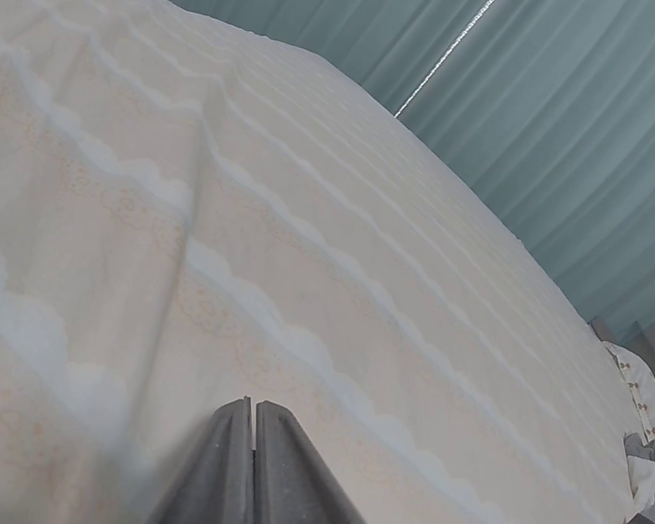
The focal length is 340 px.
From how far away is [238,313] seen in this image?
132mm

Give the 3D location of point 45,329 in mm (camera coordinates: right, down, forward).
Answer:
(-77, 21, 74)

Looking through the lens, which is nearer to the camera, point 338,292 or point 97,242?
point 97,242

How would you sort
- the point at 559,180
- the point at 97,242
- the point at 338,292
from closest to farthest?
the point at 97,242 < the point at 338,292 < the point at 559,180

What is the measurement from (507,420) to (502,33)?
1.43 metres

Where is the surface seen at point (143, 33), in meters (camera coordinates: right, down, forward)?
(-0.166, -0.218, 0.250)

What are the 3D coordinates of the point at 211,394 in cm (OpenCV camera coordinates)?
(-3.6, 4.3, 10.2)

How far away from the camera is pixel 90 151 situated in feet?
0.41

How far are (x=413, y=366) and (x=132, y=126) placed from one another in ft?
0.68

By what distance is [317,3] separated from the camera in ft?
4.04

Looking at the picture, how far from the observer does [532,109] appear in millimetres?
1195

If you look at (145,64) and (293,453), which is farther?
(145,64)

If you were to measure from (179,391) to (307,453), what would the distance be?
0.153ft

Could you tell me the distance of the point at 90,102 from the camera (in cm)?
14.4

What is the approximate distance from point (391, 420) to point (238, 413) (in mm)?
94

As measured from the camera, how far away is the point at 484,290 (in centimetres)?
39.6

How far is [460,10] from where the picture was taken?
1116mm

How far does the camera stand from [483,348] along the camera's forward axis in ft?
0.93

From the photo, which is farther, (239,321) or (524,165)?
(524,165)

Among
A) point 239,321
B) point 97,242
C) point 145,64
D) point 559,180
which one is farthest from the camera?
point 559,180

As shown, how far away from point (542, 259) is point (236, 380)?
5.306ft

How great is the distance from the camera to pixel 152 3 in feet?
1.11

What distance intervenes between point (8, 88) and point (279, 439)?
193 millimetres
